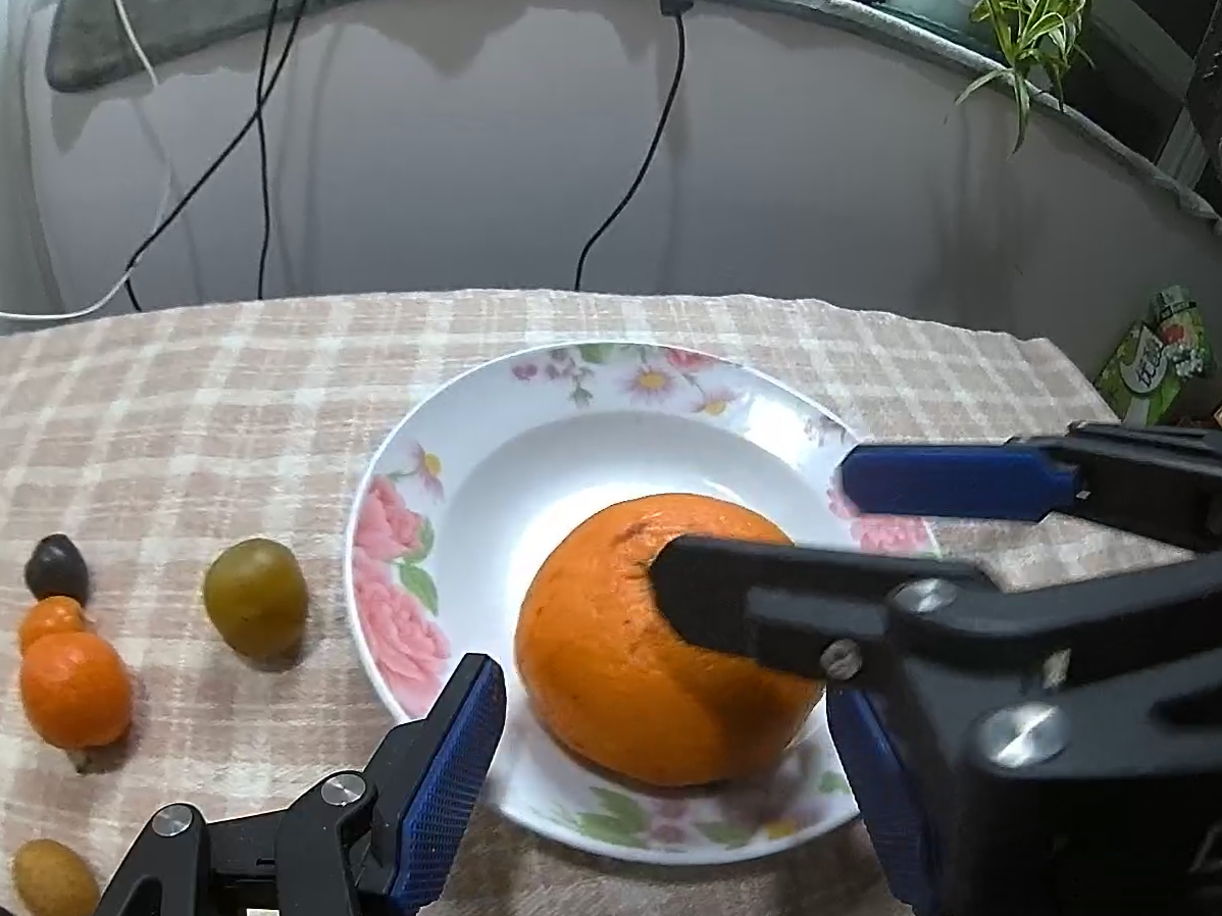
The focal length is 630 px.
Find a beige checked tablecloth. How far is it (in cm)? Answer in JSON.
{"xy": [170, 416], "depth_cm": 19.5}
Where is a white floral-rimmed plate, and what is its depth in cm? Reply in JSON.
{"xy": [395, 539], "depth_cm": 15.9}
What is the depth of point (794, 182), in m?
0.451
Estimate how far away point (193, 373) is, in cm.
21.2
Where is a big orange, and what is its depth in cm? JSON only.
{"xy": [640, 651], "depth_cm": 11.8}
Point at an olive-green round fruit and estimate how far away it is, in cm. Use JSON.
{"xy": [254, 595], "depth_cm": 13.7}
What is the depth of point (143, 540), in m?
0.161
